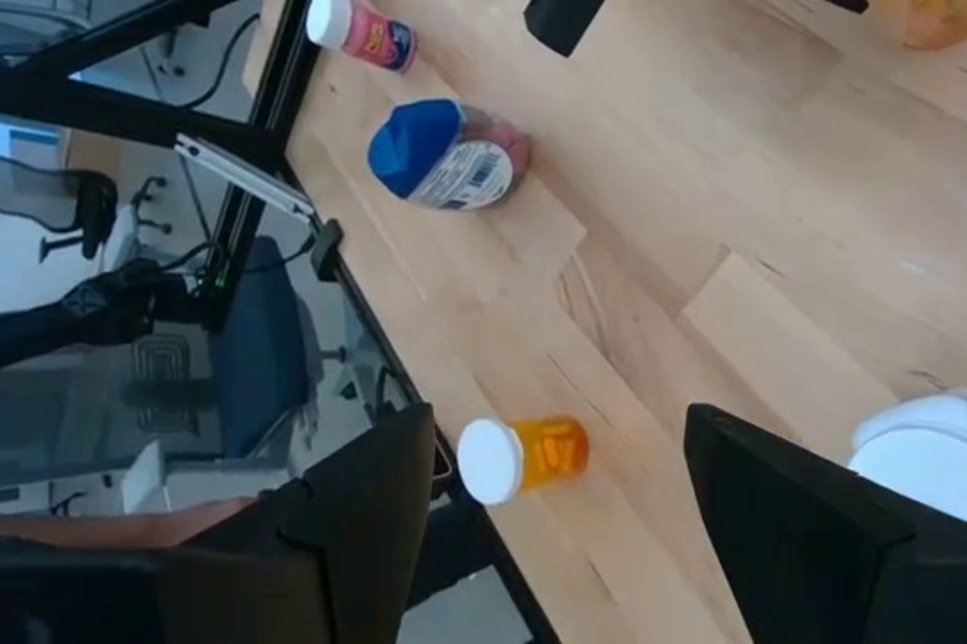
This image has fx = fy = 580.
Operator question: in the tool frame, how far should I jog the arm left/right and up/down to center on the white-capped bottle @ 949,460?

Right 0.113 m; down 0.037 m

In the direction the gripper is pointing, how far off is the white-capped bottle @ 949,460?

0.043 m

